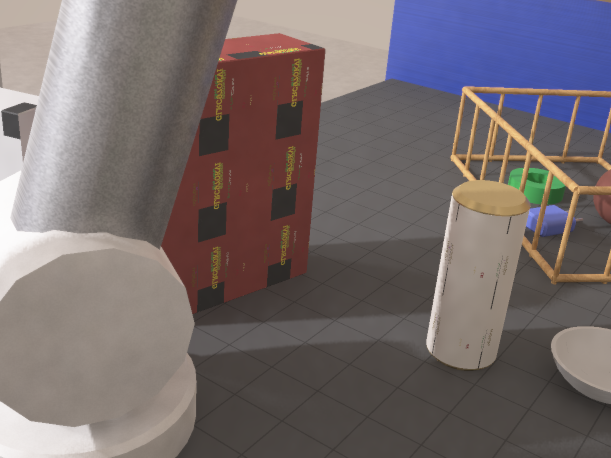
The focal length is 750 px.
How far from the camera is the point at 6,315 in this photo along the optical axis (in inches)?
14.27

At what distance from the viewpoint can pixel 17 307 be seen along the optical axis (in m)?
0.363

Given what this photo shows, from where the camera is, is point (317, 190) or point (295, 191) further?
point (317, 190)

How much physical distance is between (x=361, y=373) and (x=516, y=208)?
16.1cm

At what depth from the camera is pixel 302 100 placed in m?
0.586

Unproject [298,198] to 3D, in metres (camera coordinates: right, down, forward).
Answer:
(-0.006, -0.025, 0.626)

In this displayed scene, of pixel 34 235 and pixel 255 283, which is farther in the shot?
pixel 255 283

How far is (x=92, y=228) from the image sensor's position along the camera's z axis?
0.382 m

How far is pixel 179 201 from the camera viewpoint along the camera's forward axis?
545 mm

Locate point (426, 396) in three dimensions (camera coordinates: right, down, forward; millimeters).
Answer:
(85, 117, 528)

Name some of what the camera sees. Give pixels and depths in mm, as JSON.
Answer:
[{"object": "plug", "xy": [550, 221], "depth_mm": 766}, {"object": "can", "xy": [476, 273], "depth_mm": 518}]

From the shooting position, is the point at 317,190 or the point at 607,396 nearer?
the point at 607,396

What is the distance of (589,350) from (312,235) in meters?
0.278

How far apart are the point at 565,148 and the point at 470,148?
0.156m

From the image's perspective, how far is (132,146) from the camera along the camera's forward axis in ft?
1.217

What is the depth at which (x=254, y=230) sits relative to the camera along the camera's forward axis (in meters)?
0.607

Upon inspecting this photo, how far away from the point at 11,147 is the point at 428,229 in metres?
0.420

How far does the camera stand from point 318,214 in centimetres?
78.1
